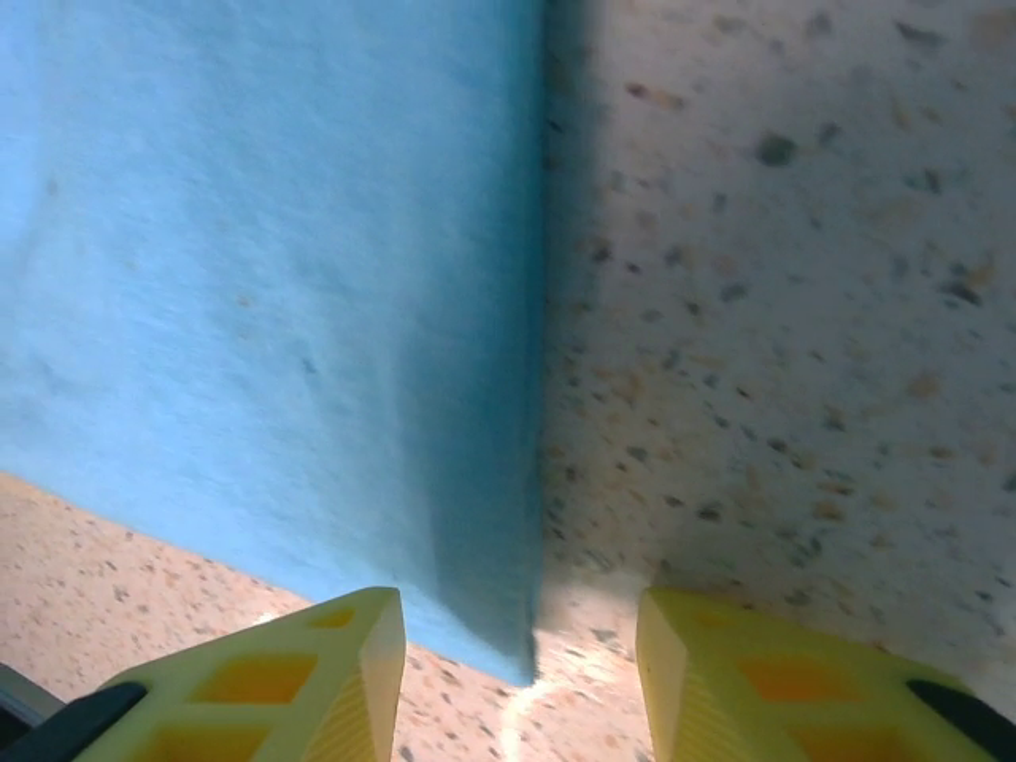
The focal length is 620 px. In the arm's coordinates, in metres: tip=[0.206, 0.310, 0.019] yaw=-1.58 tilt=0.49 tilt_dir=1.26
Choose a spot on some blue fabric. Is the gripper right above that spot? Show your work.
Blue fabric: at (273, 262)
Going straight down, the gripper lands at: (544, 585)
Error right in the picture ≈ -0.042 m
Error up in the picture ≈ 0.051 m
Picture right, in the arm's axes = (cos(yaw), sin(yaw)) = (cos(-1.58), sin(-1.58)) = (-0.009, -1.000)
Picture up, in the arm's axes = (-sin(yaw), cos(yaw)) = (1.000, -0.009)
Move = error right × picture right + error up × picture up = -0.042 × (-0.009, -1.000) + 0.051 × (1.000, -0.009) = (0.051, 0.042) m
Goal = tip + move = (0.206, 0.310) + (0.051, 0.042) = (0.257, 0.352) m
Distance to move = √(0.051² + 0.042²) = 0.066 m
Lined up (within 0.02 m)? 0.066 ≥ 0.02, so no
